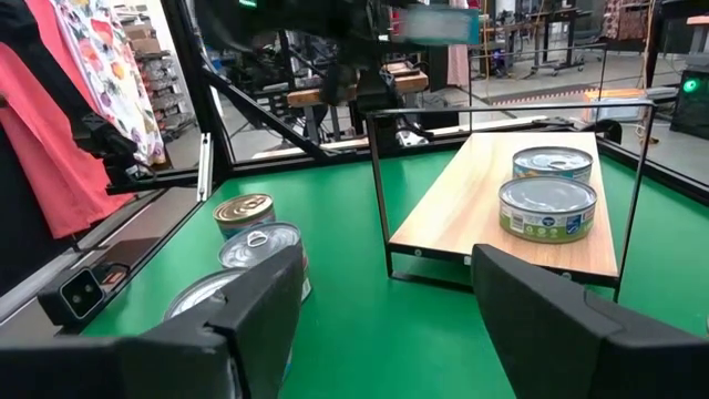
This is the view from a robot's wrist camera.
(1) What's the z-distance of the silver-topped can near (x=537, y=161) from the camera (centimetres)? No need to be exact. Write numbers in words.
Solution: Forty-two centimetres
(2) Approach-axis distance from fingertips to the tin near (x=547, y=204), please. Use centimetres. No need to be exact. Write numbers in words.
Solution: Twenty-one centimetres
(3) Checking alignment with the silver-topped can near (x=537, y=161): does the arm go left or right?
Solution: Right
(4) Would you need to slide right to line up with the tin near (x=547, y=204)? Return a boolean.
Solution: True
